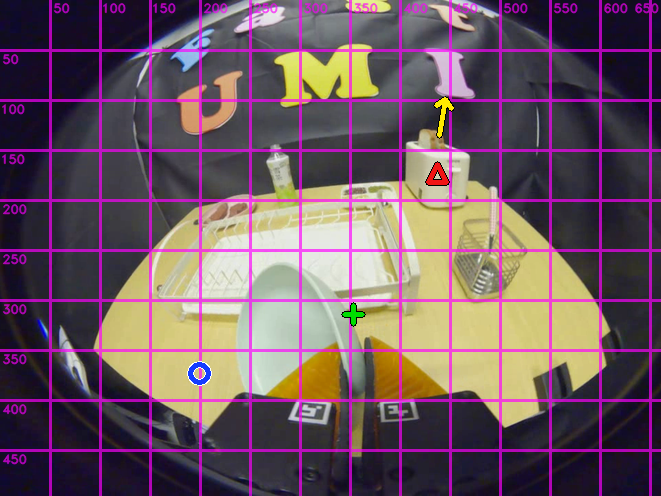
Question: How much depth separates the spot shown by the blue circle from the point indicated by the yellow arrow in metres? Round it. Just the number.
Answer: 0.29

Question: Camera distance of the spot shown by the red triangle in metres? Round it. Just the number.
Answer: 0.44

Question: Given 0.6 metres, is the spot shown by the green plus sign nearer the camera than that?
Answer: yes

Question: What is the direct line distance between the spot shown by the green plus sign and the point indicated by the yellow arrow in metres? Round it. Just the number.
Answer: 0.82

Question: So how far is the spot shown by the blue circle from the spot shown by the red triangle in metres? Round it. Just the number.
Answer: 0.63

